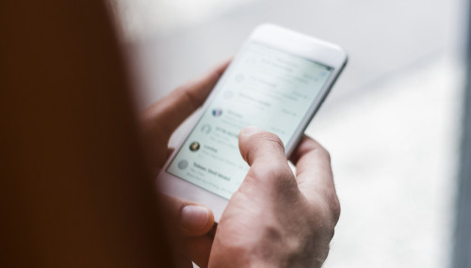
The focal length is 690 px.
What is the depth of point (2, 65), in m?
0.252
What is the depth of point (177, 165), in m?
0.462
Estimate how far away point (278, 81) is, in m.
0.466
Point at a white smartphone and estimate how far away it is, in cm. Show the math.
Location: (251, 100)
Endpoints: (174, 196), (317, 39)
Size in the image = sqrt((317 - 174)**2 + (196 - 39)**2) = 212 px
Actual size ~ 14.3 cm
Distance = focal length * actual size / size in the image = 690 * 14.3 / 212 = 46.5 cm
